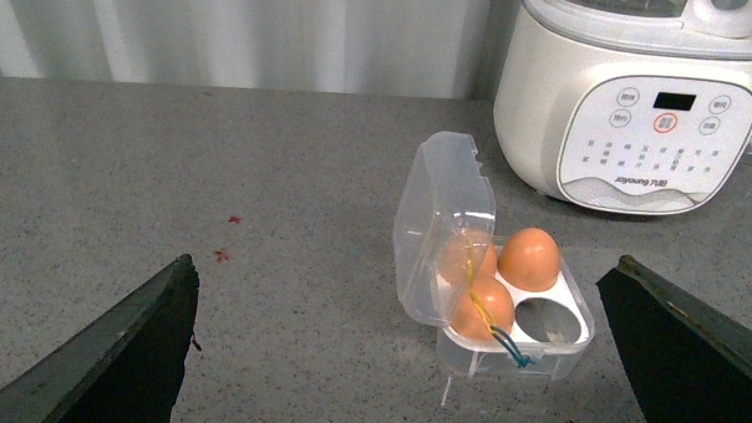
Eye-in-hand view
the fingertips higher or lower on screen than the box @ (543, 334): higher
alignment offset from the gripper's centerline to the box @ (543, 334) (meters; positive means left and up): (-0.105, -0.167)
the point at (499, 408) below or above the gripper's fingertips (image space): below
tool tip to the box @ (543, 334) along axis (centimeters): 13.2
